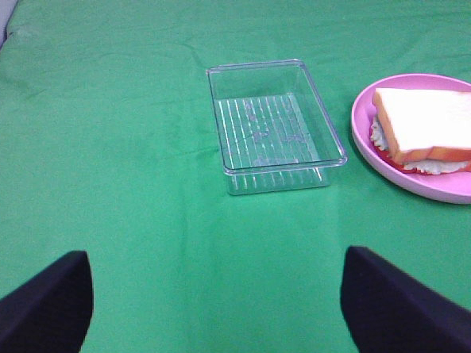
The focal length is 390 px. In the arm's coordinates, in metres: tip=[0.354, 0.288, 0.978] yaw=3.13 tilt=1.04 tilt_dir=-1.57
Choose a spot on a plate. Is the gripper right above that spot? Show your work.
Plate: at (407, 175)
Where the gripper would land: below the picture
Gap right in the picture ≈ 0.222 m
Gap up in the picture ≈ 0.232 m
Picture right, in the arm's axes = (cos(yaw), sin(yaw)) = (cos(3.13), sin(3.13)) = (-1.000, 0.012)
Picture up, in the arm's axes = (-sin(yaw), cos(yaw)) = (-0.012, -1.000)
Move = gap right * picture right + gap up * picture up = 0.222 * (-1.000, 0.012) + 0.232 * (-0.012, -1.000) = (-0.225, -0.229) m
Target = tip + move = (0.354, 0.288) + (-0.225, -0.229) = (0.129, 0.059) m
Distance to move = sqrt((-0.225)^2 + (-0.229)^2) = 0.321 m
Lined up (within 0.02 m)? 0.321 >= 0.02, so no
